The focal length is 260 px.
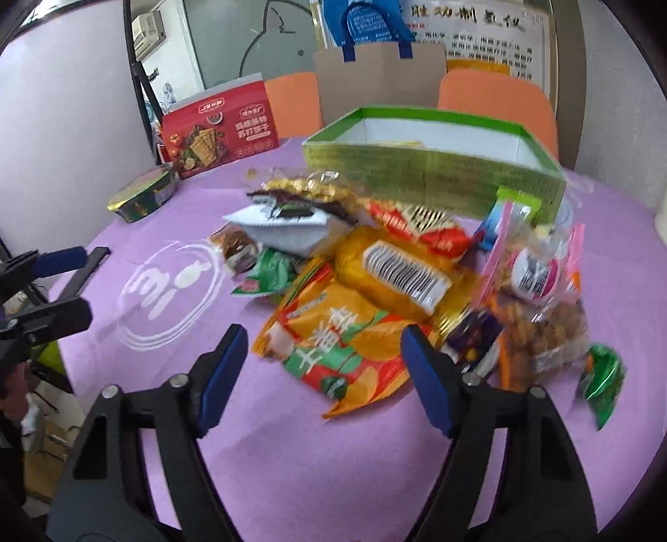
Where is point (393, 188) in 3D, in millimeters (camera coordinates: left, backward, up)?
(-72, -245, 74)

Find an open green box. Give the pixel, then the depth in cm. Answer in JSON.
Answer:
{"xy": [417, 171], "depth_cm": 21.9}

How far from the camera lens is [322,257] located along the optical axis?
0.513 ft

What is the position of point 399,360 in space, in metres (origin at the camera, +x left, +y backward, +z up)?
(-0.037, -0.111, -0.047)

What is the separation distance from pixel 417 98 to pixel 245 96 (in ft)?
1.676

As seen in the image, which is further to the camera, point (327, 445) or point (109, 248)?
point (109, 248)

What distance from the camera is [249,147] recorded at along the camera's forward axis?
18.34 inches

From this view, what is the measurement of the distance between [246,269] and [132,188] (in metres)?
0.366

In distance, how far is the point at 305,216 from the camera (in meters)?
0.151

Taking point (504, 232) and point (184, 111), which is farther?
point (184, 111)

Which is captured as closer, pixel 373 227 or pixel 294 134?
pixel 373 227

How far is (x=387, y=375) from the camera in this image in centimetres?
11.2

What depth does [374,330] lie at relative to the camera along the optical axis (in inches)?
4.71

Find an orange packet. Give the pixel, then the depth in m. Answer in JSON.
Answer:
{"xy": [334, 342], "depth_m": 0.130}

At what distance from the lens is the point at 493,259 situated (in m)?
0.145

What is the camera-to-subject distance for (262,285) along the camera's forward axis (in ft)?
0.556

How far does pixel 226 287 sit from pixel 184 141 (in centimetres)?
38.6

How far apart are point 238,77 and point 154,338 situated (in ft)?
4.711

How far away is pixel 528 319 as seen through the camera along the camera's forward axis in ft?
0.320
